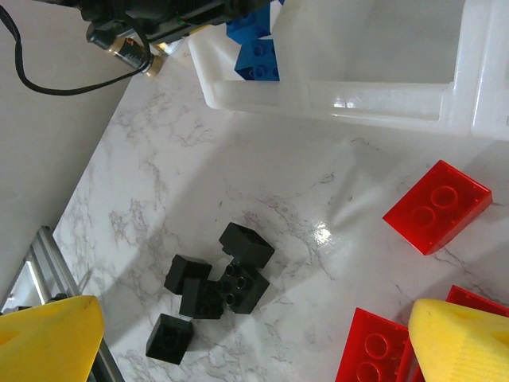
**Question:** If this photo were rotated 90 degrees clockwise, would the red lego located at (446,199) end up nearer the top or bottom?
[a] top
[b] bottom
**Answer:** [b]

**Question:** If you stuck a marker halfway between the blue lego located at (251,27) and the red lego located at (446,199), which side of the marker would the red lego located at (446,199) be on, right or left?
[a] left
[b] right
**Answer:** [b]

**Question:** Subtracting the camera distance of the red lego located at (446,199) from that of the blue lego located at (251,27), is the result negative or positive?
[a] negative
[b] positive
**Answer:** [b]

